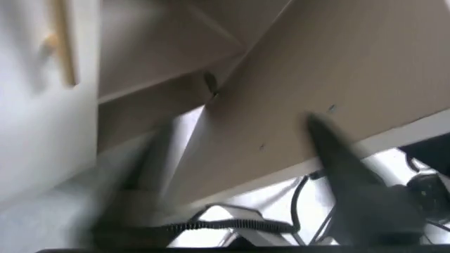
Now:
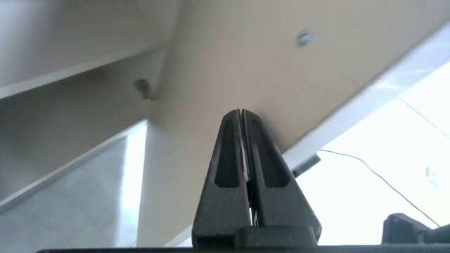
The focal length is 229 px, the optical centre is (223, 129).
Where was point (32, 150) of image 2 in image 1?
[120, 115]
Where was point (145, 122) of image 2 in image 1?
[202, 107]
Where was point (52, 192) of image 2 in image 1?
[122, 149]
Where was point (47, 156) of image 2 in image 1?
[129, 123]
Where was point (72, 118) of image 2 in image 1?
[148, 94]
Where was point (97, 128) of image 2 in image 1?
[166, 106]
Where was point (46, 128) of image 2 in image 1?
[130, 99]
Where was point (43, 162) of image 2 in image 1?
[126, 127]
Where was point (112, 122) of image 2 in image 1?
[177, 103]
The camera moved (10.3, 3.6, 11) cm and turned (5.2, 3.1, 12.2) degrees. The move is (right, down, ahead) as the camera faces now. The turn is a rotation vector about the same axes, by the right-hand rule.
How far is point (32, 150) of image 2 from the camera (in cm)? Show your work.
Match in image 1: (120, 115)
Lens distortion: small
Corrected for the turn = (120, 115) rotated by (-5.2, -3.1, -12.2) degrees = (106, 160)
Shift in x = 106 - 32 = 74 px
Pixels from centre = 106 - 223 = -117 px
Depth = (focal length · move right - pixels from centre · move ahead) / shift = (229 · 10.3 - (-117) · 11) / 74 = (2358.7 - (-1287)) / 74 = 3645.7 / 74 = 49.3 cm
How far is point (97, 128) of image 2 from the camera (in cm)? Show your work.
Match in image 1: (166, 106)
Lens distortion: small
Corrected for the turn = (166, 106) rotated by (-5.2, -3.1, -12.2) degrees = (151, 141)
Shift in x = 151 - 97 = 54 px
Pixels from centre = 151 - 223 = -72 px
Depth = (focal length · move right - pixels from centre · move ahead) / shift = (229 · 10.3 - (-72) · 11) / 54 = (2358.7 - (-792)) / 54 = 3150.7 / 54 = 58.3 cm
